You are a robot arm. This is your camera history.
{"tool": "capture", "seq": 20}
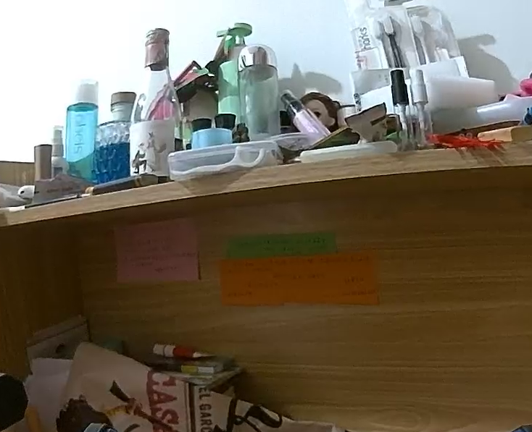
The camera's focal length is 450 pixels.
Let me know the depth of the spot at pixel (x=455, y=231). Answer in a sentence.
The spot at pixel (x=455, y=231) appears at a camera distance of 0.474 m.
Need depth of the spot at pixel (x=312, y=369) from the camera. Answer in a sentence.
The spot at pixel (x=312, y=369) sits 0.538 m from the camera.
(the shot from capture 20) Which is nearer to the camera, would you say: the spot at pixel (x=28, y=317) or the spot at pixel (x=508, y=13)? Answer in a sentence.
Measured from the camera, the closer of the spot at pixel (x=28, y=317) and the spot at pixel (x=508, y=13) is the spot at pixel (x=508, y=13).
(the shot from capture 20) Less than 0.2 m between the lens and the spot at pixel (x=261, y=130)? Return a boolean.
False
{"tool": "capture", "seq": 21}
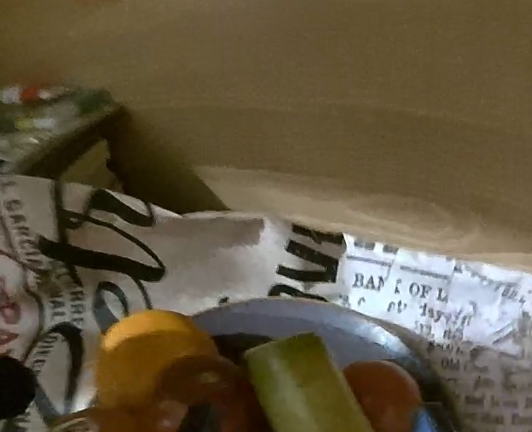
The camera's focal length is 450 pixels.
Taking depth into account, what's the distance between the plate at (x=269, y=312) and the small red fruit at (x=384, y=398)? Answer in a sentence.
As the crow flies, the plate at (x=269, y=312) to the small red fruit at (x=384, y=398) is 0.104 m.
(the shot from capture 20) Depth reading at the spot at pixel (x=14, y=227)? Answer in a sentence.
The spot at pixel (x=14, y=227) appears at a camera distance of 0.562 m.
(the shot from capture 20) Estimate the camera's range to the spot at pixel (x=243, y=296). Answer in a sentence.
Looking through the camera, the spot at pixel (x=243, y=296) is about 0.574 m away.
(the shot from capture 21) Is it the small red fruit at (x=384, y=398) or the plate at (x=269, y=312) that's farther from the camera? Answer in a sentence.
Comparing how far the small red fruit at (x=384, y=398) and the plate at (x=269, y=312) are from the camera, the farther is the plate.
